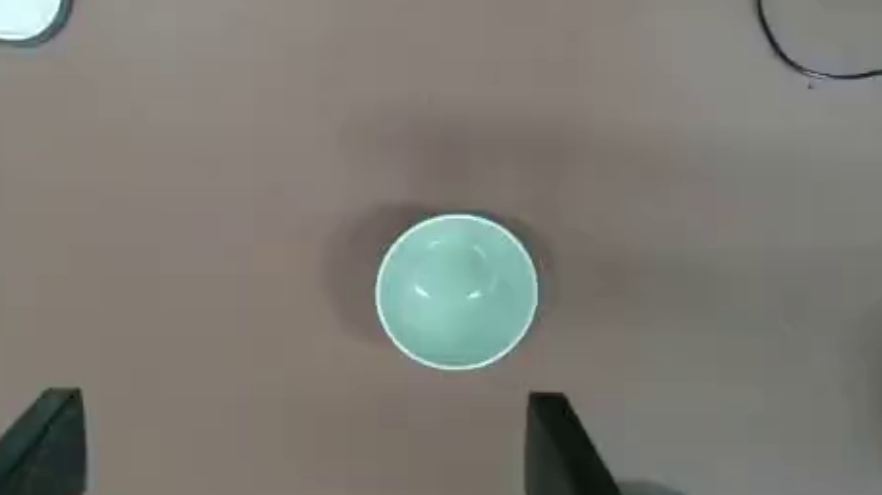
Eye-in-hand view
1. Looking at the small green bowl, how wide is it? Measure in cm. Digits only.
12.1
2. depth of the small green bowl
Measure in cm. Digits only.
59.4
